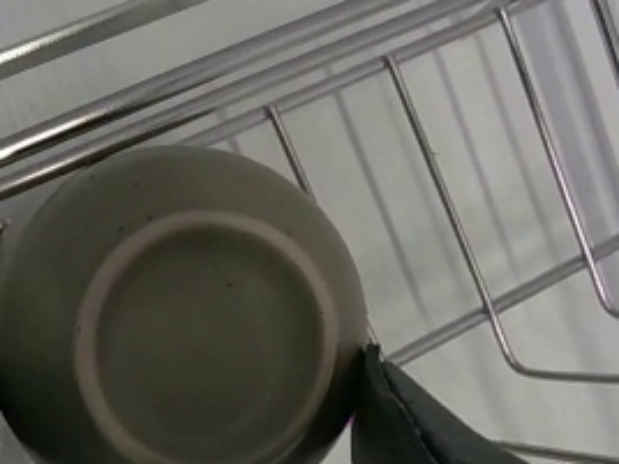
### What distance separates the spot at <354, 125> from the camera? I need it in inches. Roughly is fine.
The depth is 9 inches.

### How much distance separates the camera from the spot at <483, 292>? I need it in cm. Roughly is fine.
I'd say 24 centimeters.

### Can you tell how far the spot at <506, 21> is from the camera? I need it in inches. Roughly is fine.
Somewhere near 10 inches.

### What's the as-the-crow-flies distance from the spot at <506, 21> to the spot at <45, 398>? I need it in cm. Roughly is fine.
They're about 17 centimeters apart.

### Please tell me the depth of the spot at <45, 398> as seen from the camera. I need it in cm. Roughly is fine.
The spot at <45, 398> sits about 13 centimeters away.

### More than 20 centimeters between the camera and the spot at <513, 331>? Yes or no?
yes

